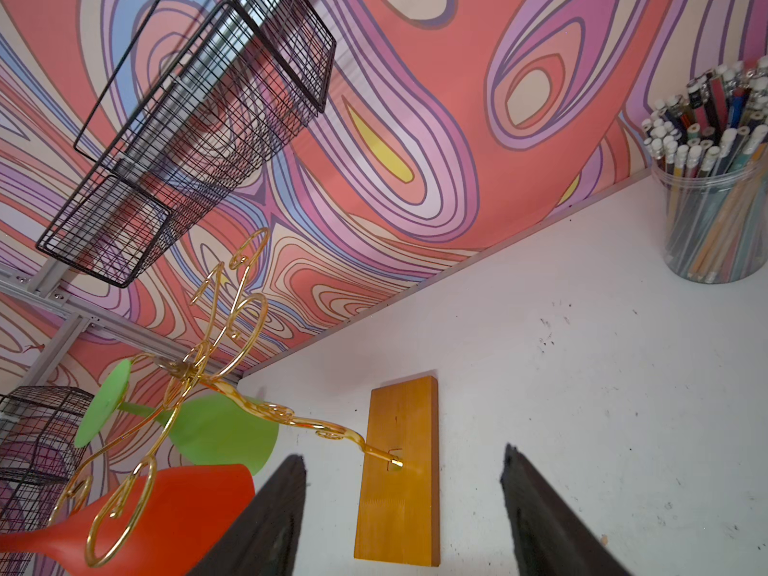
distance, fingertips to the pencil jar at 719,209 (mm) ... 359
